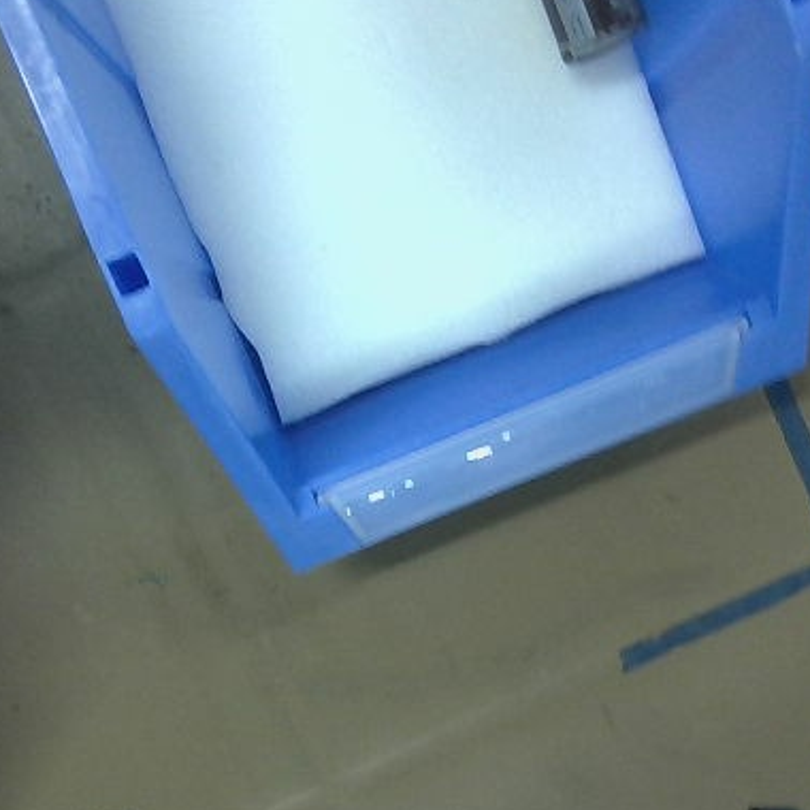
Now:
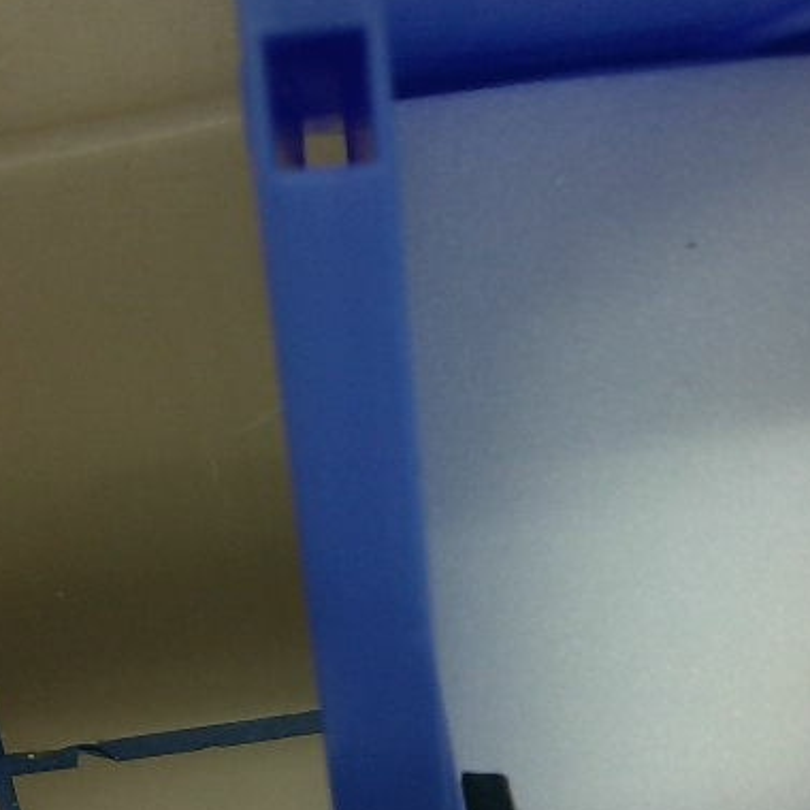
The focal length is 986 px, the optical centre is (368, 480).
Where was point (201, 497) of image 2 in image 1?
out of view
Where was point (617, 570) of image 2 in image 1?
out of view
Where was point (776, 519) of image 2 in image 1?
out of view
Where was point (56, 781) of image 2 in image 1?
out of view
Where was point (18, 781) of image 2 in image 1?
out of view
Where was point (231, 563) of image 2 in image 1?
out of view
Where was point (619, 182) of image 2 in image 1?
out of view
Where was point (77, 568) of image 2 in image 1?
out of view
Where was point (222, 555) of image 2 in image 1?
out of view
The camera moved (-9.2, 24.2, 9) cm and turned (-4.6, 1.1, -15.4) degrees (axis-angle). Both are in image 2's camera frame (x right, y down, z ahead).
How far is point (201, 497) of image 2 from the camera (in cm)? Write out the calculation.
Same point in image 1: out of view, so can't triangulate
Estimated depth ≈ 38.5 cm
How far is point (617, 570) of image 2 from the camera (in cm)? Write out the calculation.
Same point in image 1: out of view, so can't triangulate
Estimated depth ≈ 22.7 cm
